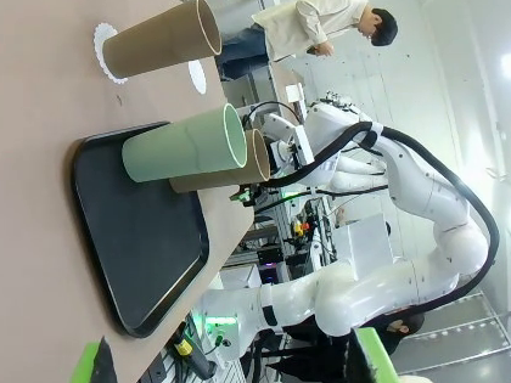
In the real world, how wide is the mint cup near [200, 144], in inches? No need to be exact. 3 in
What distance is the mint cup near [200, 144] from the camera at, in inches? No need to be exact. 22 in
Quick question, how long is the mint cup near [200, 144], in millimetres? 171 mm
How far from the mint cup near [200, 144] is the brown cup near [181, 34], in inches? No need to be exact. 6 in
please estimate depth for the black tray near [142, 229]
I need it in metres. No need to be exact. 0.62 m
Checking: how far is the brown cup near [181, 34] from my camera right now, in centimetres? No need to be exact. 56 cm
